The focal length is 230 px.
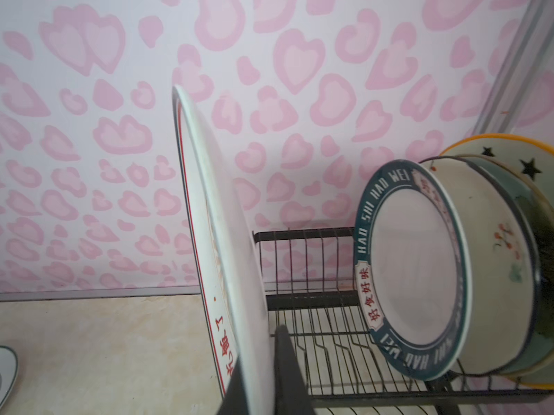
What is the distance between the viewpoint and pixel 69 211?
1.537ft

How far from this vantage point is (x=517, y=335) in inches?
6.79

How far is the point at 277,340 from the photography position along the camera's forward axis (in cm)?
8.2

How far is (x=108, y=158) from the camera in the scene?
410mm

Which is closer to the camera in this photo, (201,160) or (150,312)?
(201,160)

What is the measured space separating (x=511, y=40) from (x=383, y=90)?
16.3 cm

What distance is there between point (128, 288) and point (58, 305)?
16.1 centimetres

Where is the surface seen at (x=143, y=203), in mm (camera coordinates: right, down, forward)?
(-276, -8, 464)

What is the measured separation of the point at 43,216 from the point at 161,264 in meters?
0.26

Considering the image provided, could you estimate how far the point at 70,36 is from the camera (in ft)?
1.02

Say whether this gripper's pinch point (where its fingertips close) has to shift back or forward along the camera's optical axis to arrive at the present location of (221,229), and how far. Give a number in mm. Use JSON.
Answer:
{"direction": "back", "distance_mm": 22}

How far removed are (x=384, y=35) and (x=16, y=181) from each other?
684 mm

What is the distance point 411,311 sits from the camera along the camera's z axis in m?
0.25

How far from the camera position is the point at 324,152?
41.7cm

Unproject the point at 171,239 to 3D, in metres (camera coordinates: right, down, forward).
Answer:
(-0.242, 0.069, 0.519)

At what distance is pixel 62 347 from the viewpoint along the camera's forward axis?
477mm

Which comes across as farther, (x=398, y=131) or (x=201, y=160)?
(x=398, y=131)

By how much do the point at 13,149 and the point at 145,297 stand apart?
384 millimetres

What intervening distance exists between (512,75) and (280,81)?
31.5 cm

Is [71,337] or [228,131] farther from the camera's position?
[71,337]

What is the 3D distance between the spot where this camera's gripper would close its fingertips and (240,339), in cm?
3.4

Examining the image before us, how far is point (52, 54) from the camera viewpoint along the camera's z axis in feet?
1.06

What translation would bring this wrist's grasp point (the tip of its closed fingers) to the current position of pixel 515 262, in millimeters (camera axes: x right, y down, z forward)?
(181, -13, 87)

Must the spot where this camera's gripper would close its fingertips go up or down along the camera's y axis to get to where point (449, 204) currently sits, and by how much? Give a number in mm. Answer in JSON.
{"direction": "up", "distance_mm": 53}

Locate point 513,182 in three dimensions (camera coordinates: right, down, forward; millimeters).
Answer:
(184, -19, 193)

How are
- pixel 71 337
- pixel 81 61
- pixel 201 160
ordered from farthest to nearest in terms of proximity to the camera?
1. pixel 71 337
2. pixel 81 61
3. pixel 201 160

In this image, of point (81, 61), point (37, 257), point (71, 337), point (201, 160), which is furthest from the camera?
point (37, 257)
